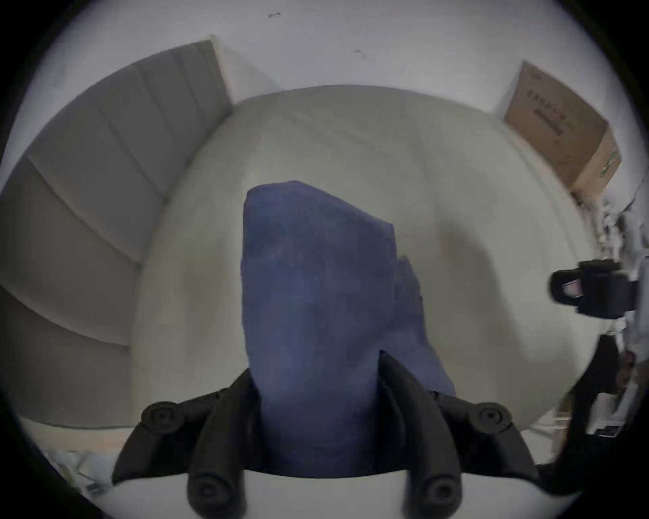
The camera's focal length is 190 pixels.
Camera-to-spot at pixel [290, 138] range, in meters?
0.385 m
What distance separates the spot at pixel [412, 221] from the camera, in meters?
0.258 m
Which is nearer to us in this shot, the spot at pixel [396, 269] or the spot at pixel [201, 257]?
The spot at pixel [396, 269]
